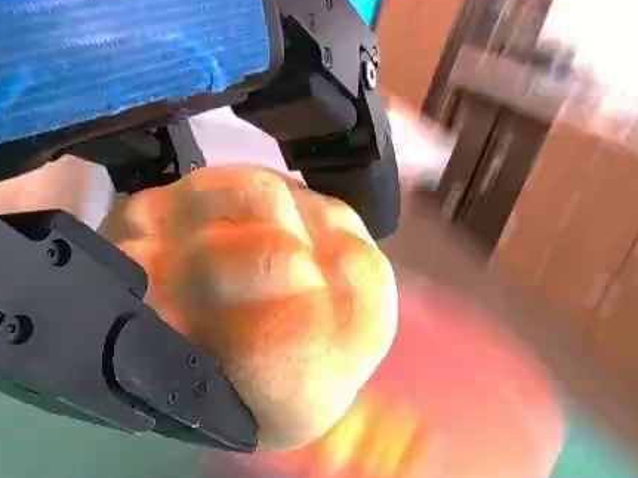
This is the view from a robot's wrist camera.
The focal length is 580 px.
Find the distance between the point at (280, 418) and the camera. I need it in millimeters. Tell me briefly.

Seen from the camera, the point at (280, 418) lies at a depth of 126 millimeters.

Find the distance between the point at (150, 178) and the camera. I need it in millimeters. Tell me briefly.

Seen from the camera, the point at (150, 178) lies at a depth of 142 millimeters.

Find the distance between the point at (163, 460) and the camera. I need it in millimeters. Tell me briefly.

Seen from the camera, the point at (163, 460) lies at a depth of 354 millimeters.

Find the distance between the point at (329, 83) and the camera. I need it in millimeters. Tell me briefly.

Seen from the camera, the point at (329, 83) lies at a depth of 118 millimeters.

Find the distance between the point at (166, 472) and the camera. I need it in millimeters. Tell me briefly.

Seen from the camera, the point at (166, 472) lies at a depth of 346 millimeters.

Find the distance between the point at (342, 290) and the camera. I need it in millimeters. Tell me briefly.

Seen from the camera, the point at (342, 290) lies at a depth of 134 millimeters.

